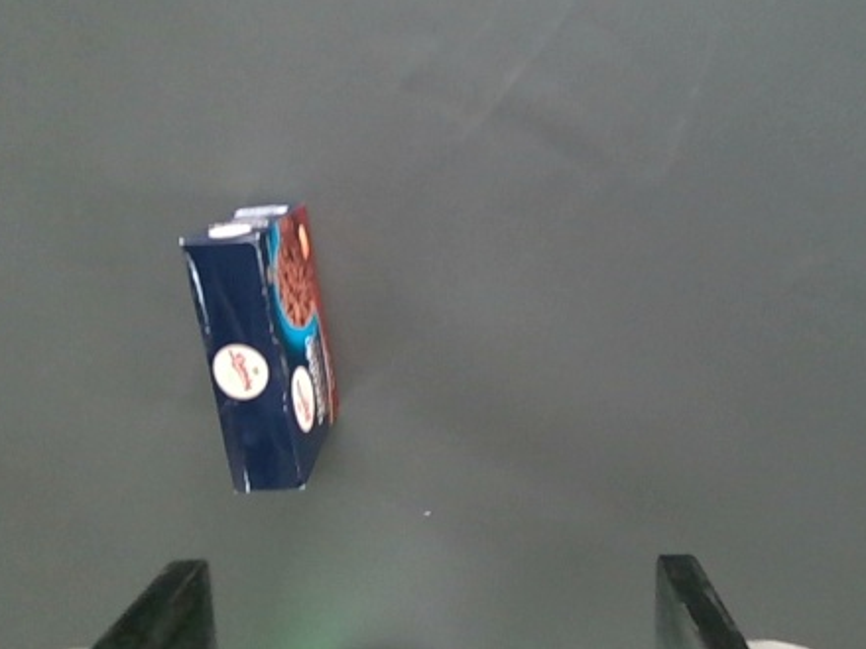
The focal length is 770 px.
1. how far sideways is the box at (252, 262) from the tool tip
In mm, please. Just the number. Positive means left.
114
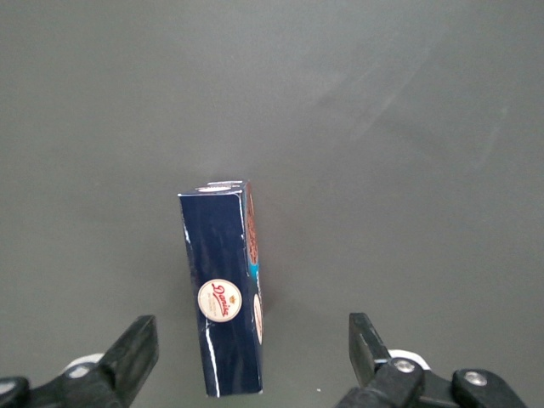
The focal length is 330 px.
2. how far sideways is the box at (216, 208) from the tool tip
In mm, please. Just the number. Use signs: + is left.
28
